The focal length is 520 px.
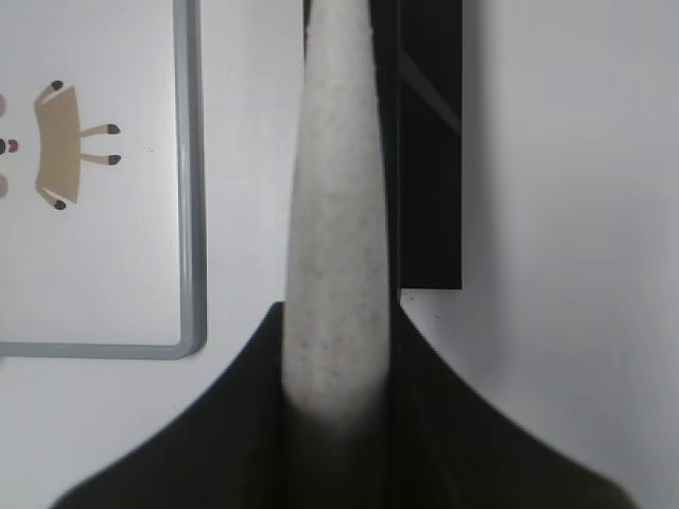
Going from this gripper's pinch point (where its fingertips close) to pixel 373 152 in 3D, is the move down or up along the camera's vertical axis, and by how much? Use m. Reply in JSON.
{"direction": "up", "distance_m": 0.040}

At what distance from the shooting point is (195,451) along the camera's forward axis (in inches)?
2.61

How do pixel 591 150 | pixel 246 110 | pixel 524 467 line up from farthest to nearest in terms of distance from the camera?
pixel 246 110 → pixel 591 150 → pixel 524 467

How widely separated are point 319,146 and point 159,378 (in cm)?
23.7

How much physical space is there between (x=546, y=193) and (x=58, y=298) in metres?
0.259

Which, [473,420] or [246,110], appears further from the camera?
[246,110]

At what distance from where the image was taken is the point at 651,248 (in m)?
0.248

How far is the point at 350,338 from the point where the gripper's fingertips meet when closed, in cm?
4.0

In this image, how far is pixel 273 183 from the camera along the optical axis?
0.270 meters

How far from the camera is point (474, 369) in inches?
10.31

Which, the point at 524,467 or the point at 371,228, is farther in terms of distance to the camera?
the point at 371,228

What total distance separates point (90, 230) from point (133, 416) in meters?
0.103

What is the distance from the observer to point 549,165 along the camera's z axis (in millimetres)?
252

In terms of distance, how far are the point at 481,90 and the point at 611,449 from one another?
18.5 centimetres

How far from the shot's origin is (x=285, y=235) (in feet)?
0.890

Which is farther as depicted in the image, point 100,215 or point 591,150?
point 100,215

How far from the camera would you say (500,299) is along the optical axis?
25.9cm

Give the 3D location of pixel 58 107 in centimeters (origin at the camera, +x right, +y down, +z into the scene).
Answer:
(-14.8, -6.7, 27.6)

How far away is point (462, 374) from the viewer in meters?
0.263

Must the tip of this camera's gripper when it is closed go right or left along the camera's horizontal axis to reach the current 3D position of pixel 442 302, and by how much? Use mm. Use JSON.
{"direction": "right", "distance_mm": 52}

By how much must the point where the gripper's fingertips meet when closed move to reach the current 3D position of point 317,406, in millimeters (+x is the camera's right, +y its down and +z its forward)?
(-3, 1, -39)

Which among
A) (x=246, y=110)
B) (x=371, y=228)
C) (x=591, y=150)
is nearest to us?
(x=371, y=228)

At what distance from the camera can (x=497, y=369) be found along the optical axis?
0.854 ft

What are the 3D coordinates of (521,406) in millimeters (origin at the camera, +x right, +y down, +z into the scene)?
(89, 85, 260)

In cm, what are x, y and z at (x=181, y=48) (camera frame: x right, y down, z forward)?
(-8.1, -9.5, 26.6)

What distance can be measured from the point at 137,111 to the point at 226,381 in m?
0.223

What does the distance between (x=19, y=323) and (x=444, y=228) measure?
23.5 cm
